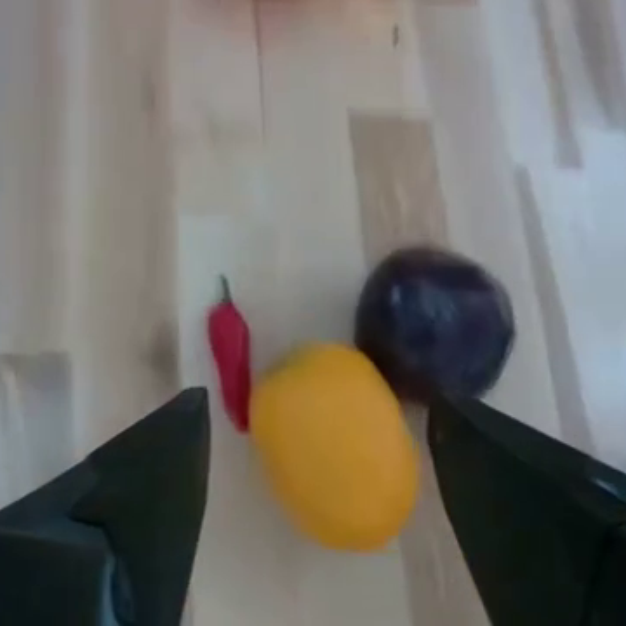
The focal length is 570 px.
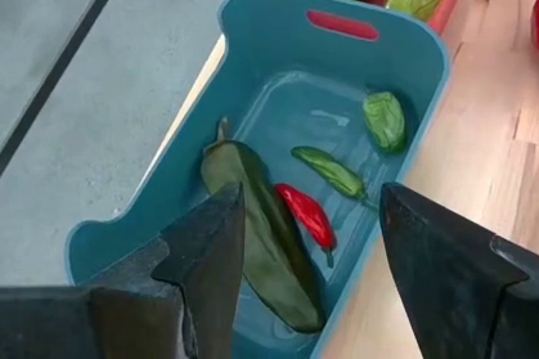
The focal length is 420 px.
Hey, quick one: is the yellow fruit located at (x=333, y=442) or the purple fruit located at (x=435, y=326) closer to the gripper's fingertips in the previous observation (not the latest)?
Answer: yellow fruit
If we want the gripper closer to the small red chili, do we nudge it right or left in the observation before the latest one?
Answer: left
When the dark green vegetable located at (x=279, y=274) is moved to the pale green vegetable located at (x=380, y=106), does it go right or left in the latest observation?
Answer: right
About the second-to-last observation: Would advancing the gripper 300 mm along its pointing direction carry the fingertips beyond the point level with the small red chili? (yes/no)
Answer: Yes
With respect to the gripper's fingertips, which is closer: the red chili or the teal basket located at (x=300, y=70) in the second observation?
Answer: red chili
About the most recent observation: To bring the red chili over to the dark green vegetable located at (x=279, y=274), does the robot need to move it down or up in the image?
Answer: down
